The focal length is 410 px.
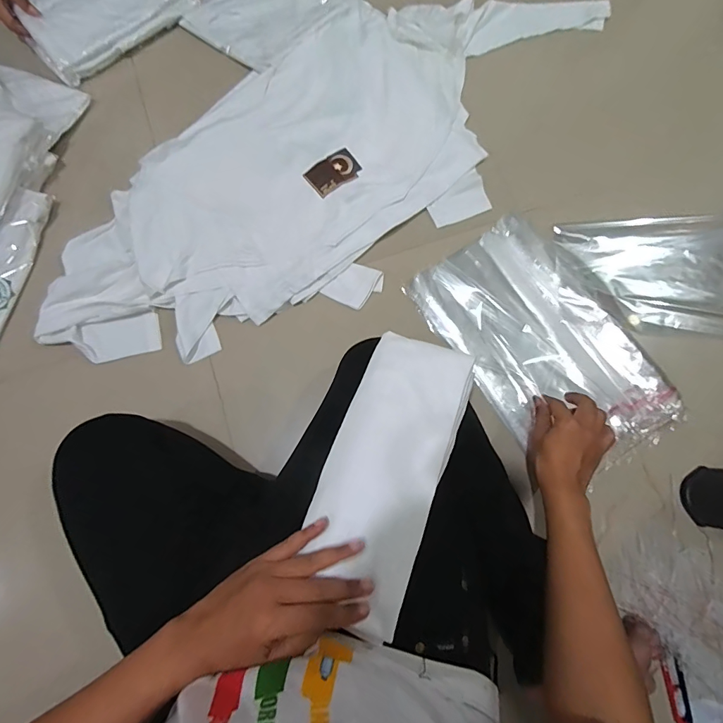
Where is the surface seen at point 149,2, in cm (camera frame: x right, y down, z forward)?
(-42.5, -71.9, 82.9)

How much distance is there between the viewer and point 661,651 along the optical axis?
0.57 meters

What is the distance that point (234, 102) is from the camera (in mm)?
778

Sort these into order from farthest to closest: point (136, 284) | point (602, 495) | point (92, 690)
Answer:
point (136, 284), point (602, 495), point (92, 690)

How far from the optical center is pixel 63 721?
347 millimetres

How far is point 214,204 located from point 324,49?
385mm

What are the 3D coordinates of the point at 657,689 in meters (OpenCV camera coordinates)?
(0.394, 0.436, 0.550)

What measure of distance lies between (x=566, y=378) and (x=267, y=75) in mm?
777

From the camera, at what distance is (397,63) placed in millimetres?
761

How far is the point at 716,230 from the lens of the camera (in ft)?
2.34

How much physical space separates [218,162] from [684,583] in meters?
0.97

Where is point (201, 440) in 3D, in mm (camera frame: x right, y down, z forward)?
(-239, 118, 618)

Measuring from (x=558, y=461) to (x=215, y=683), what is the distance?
44.1 centimetres

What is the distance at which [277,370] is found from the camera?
29.26 inches

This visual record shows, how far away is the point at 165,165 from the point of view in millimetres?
708

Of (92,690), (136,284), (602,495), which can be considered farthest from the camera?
(136,284)

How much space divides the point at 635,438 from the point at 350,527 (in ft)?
1.61

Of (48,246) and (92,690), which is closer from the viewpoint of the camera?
(92,690)

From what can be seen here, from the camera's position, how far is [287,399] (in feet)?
2.44

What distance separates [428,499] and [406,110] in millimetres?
679

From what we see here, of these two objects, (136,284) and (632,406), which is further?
(136,284)

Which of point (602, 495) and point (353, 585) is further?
point (602, 495)

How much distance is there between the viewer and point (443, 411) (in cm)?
47.0
